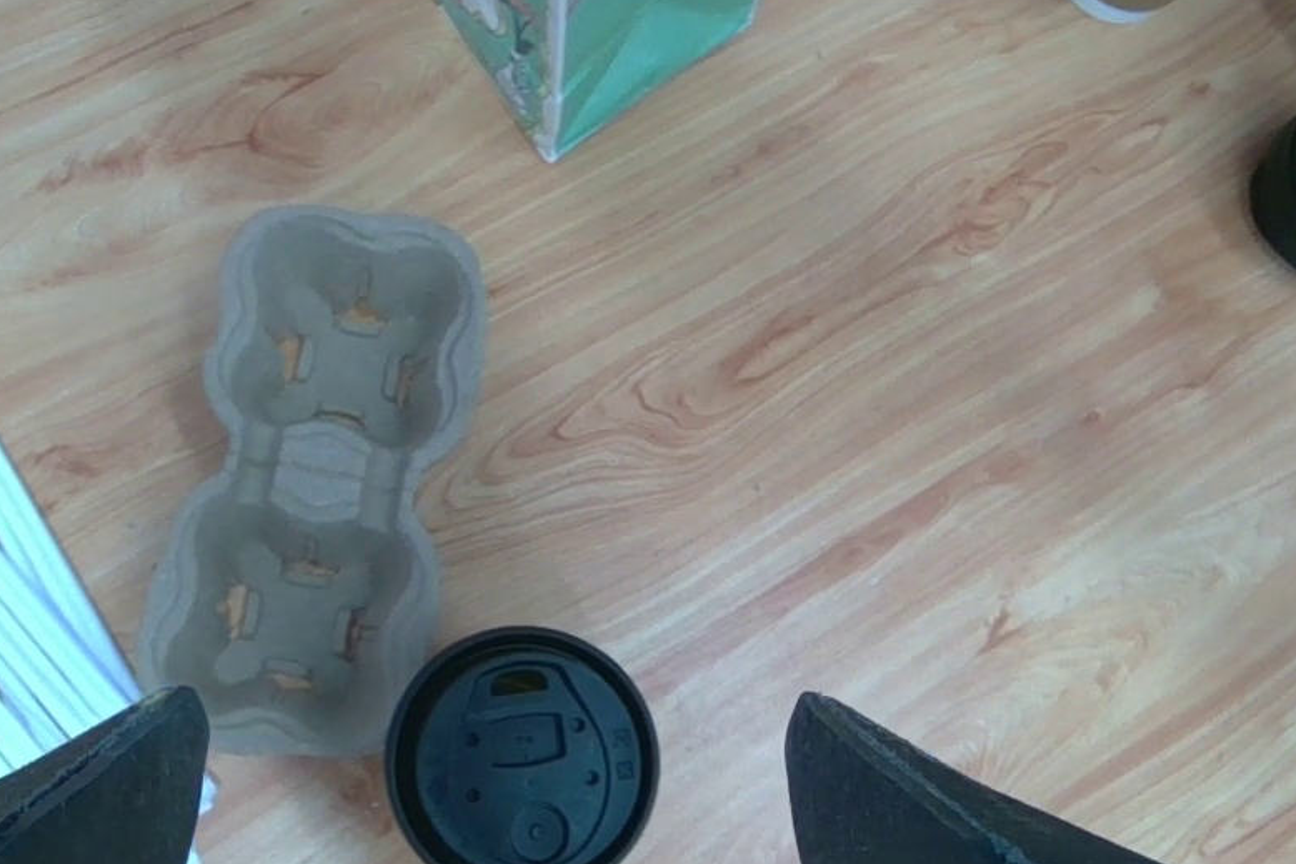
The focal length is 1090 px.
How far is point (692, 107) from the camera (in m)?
0.490
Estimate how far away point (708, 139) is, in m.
0.489
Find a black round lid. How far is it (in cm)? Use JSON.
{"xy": [525, 764], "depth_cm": 34.1}
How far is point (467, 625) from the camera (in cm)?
44.7
